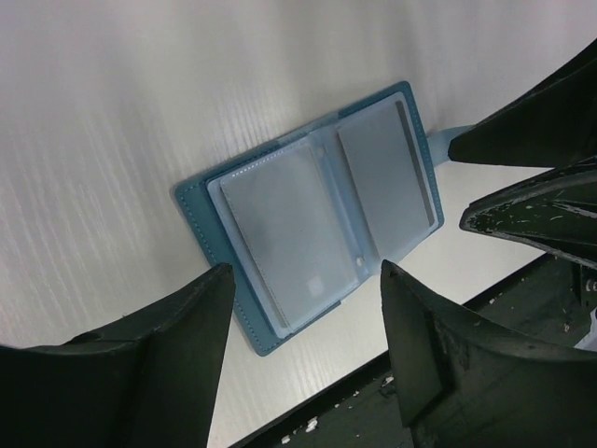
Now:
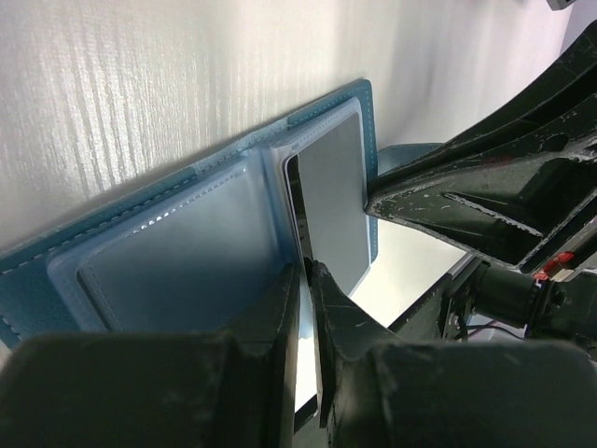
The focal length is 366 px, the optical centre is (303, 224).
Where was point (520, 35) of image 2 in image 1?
out of view
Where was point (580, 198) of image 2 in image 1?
out of view
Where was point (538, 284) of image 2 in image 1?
out of view
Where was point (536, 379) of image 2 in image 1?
on the gripper
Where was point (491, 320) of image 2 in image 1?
out of view
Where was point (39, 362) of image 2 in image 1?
on the gripper
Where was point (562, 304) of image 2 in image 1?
out of view
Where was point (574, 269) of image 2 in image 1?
out of view
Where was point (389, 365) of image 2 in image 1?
on the gripper
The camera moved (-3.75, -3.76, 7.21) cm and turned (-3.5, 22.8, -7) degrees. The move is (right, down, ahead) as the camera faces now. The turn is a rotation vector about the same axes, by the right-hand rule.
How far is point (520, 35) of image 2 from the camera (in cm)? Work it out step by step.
Match in image 1: out of view, so can't triangulate
Estimated depth: about 34.7 cm
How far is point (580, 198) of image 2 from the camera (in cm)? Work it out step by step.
Match in image 1: out of view, so can't triangulate
Estimated depth: about 14.8 cm
